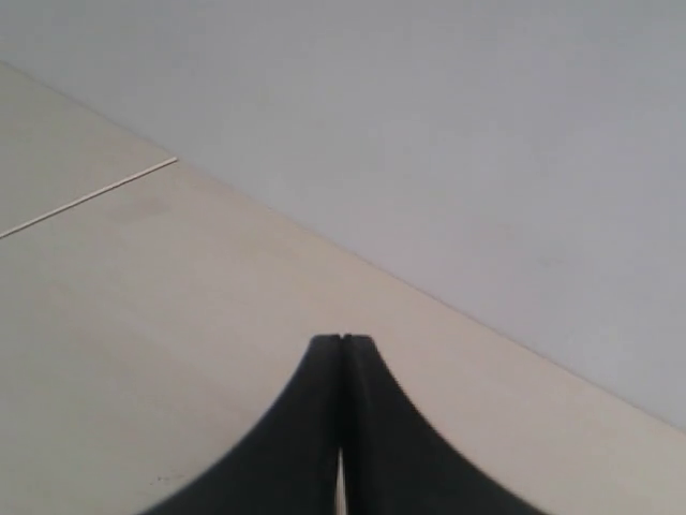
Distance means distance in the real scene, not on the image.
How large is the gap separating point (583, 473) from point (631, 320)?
20.6 cm

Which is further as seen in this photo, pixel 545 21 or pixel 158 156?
pixel 158 156

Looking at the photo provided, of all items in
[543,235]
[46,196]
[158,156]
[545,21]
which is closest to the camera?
[545,21]

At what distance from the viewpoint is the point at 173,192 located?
2.284ft

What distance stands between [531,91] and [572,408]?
1.245 ft

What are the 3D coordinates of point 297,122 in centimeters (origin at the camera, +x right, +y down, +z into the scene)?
(-5.6, -14.4, 68.7)

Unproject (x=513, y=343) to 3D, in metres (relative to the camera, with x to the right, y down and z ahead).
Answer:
(0.236, 0.150, 0.721)

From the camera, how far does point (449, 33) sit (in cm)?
57.8

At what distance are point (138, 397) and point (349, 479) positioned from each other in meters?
0.371

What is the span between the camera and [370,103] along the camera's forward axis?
25.31 inches

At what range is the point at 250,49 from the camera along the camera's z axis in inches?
26.12

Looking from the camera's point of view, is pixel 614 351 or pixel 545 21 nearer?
pixel 545 21

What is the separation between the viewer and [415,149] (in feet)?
2.130

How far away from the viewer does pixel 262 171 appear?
2.417 feet

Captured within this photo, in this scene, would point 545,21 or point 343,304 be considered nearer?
point 545,21

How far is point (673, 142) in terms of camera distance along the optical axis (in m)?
0.555

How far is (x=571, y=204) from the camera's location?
0.617 metres

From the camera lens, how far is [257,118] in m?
0.702

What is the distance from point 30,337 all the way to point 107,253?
0.443 feet

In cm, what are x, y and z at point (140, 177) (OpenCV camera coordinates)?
(-26.2, -7.4, 69.6)

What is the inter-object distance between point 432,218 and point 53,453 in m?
0.481

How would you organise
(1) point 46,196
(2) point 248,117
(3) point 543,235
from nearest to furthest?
(1) point 46,196 → (3) point 543,235 → (2) point 248,117

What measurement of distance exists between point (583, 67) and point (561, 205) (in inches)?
6.15
